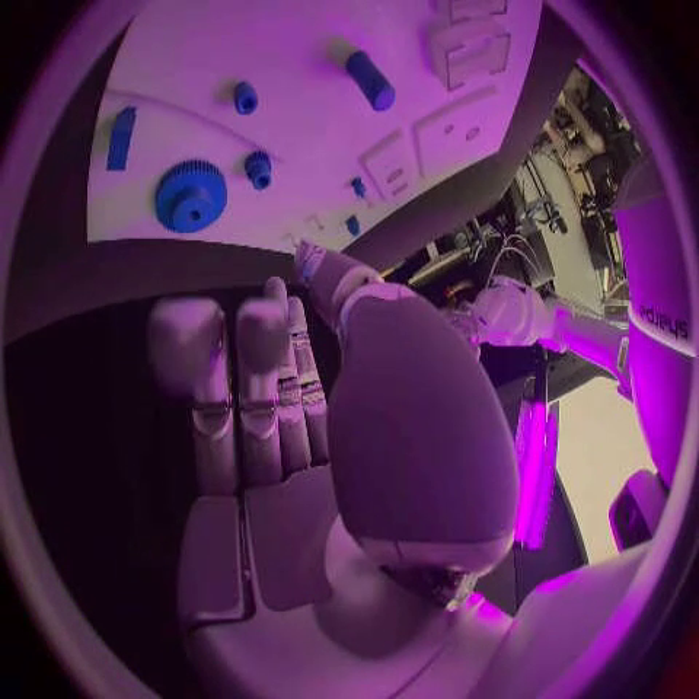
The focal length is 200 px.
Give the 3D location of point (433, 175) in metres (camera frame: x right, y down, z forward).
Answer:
(0.140, -0.218, 0.245)

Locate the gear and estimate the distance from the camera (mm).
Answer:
(192, 194), 100 mm

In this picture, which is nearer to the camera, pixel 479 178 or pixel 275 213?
pixel 275 213

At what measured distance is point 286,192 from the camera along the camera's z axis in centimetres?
17.8

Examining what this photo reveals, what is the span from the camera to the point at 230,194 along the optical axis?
0.459 ft

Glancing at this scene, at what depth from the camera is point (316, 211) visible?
0.773ft

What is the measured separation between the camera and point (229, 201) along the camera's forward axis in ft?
0.480

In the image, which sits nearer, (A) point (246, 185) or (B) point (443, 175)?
(A) point (246, 185)

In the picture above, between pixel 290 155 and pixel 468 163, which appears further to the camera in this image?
pixel 468 163

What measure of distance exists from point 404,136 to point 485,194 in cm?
42.1

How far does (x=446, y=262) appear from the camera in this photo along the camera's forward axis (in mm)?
1450

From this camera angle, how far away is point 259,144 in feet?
0.363

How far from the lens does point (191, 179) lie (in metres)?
0.094

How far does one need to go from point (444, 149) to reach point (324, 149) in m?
0.169

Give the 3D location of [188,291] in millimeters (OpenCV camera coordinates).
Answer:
(-224, -65, 224)

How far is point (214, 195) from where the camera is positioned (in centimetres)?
11.7

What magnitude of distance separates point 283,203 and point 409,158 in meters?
0.160

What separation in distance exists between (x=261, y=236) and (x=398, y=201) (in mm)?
226
